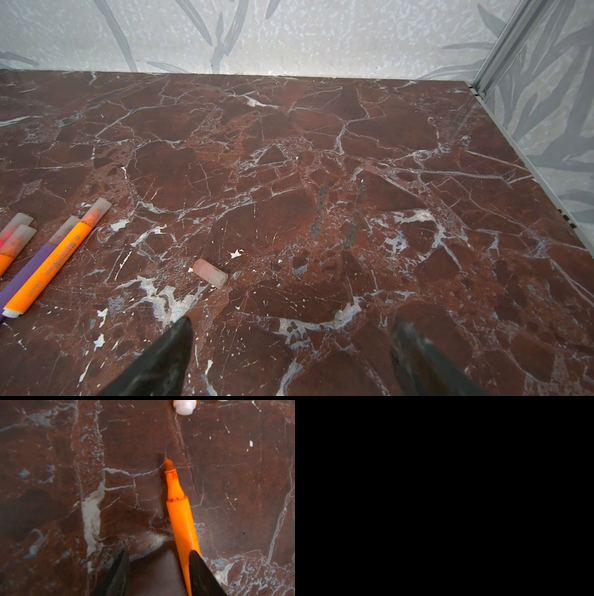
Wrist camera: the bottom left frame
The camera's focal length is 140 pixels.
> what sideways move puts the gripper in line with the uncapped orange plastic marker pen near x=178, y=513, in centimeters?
1.4 centimeters to the right
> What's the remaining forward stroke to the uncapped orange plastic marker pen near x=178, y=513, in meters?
0.012 meters
